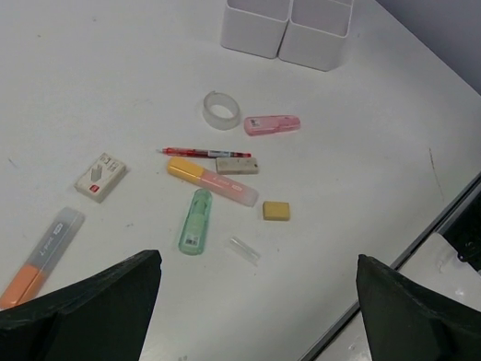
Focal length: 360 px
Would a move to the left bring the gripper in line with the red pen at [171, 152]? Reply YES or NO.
YES

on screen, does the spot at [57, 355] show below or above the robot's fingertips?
In the photo, the spot at [57, 355] is below the robot's fingertips.

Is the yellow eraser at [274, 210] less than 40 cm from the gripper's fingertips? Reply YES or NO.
YES

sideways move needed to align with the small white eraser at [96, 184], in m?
My estimate is 0.194 m to the left.

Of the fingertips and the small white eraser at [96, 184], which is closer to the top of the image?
The small white eraser at [96, 184] is closer to the top edge than the fingertips.

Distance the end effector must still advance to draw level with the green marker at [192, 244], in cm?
15.6 cm from the fingertips.

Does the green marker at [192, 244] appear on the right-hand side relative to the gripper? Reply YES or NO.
NO

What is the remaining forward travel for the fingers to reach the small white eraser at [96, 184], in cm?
The small white eraser at [96, 184] is 20.7 cm ahead.

